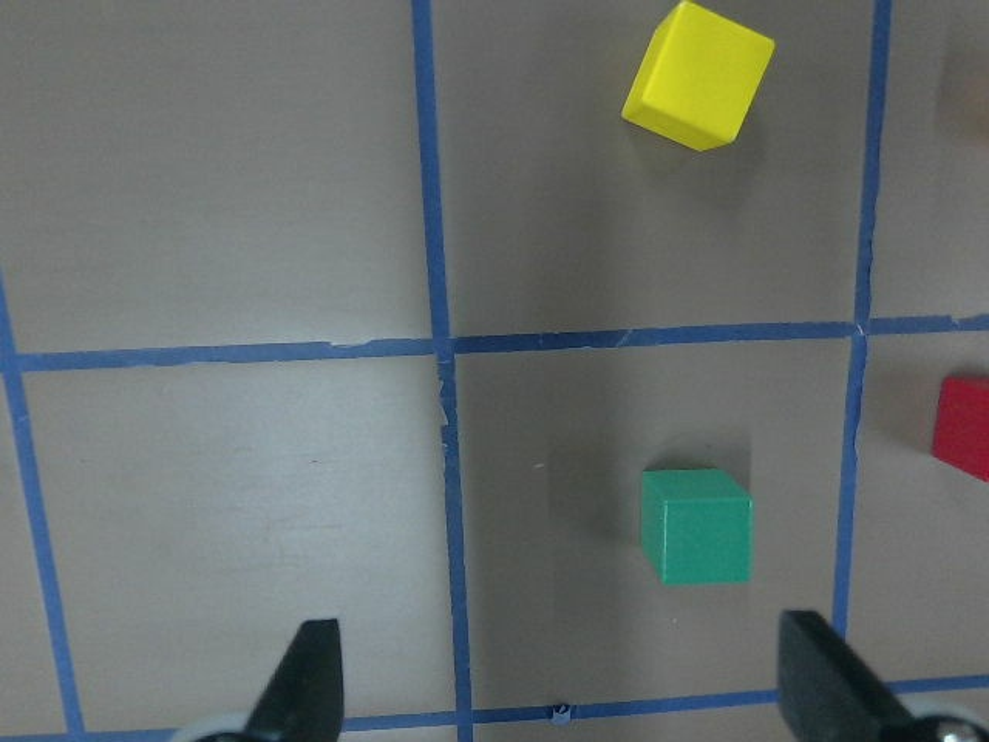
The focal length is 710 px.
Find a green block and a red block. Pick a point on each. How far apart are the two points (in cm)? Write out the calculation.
Green block: pixel (696, 509), depth ~ 38.1 cm
Red block: pixel (963, 408), depth ~ 41.1 cm
Offset in the image plane ~ 17.1 cm
Depth offset = 41.1 - 38.1 = 3.0 cm
Distance = sqrt(offset in the image plane**2 + depth offset**2) = sqrt(17.1**2 + 3.0**2) = 17.4 cm
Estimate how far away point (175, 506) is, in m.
0.41
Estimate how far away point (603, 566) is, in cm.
43.6
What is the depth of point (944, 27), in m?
0.38
